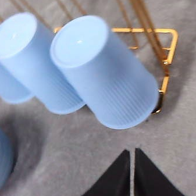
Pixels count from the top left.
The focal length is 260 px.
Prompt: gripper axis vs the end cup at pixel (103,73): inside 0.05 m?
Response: Yes

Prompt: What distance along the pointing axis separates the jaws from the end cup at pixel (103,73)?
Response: Approx. 0.111 m.

